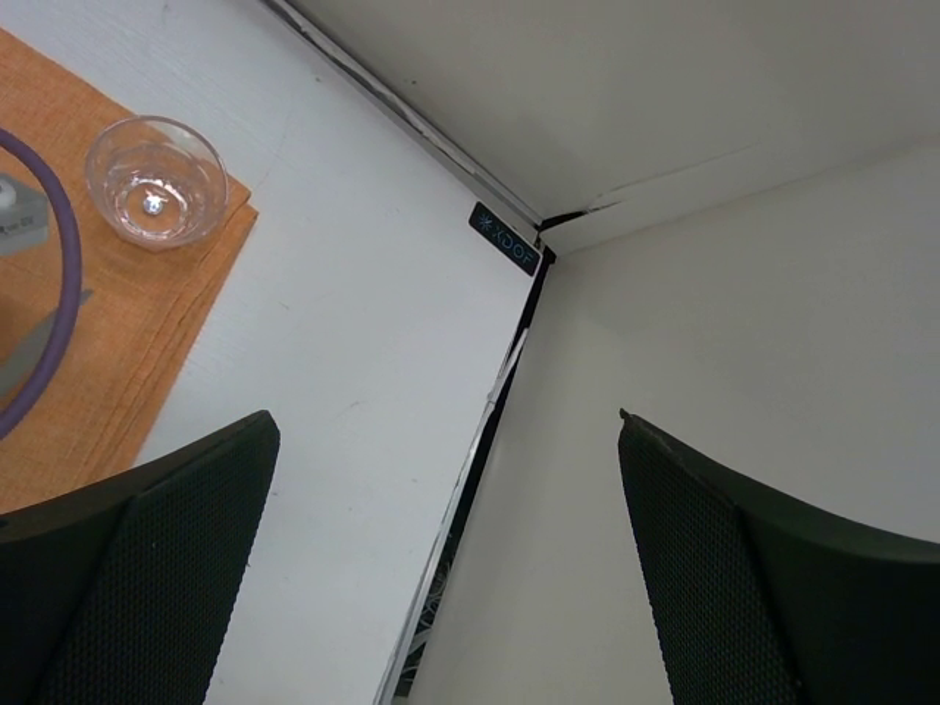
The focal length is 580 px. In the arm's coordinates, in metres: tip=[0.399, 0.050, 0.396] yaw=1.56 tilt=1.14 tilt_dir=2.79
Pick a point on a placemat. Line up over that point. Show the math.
Placemat: at (85, 429)
Going straight down, the gripper lands at: (174, 433)
Offset right in the picture ≈ -0.061 m
Offset up in the picture ≈ 0.001 m
Picture right, in the arm's axes = (cos(yaw), sin(yaw)) = (cos(1.56), sin(1.56)) = (0.011, 1.000)
Picture up, in the arm's axes = (-sin(yaw), cos(yaw)) = (-1.000, 0.011)
Move = offset right × picture right + offset up × picture up = -0.061 × (0.011, 1.000) + 0.001 × (-1.000, 0.011) = (-0.002, -0.061) m
Goal = tip + move = (0.399, 0.050) + (-0.002, -0.061) = (0.397, -0.011) m
Distance to move = √((-0.002)² + (-0.061)²) = 0.061 m
Already lined up (within 0.02 m)? 0.061 ≥ 0.02, so no
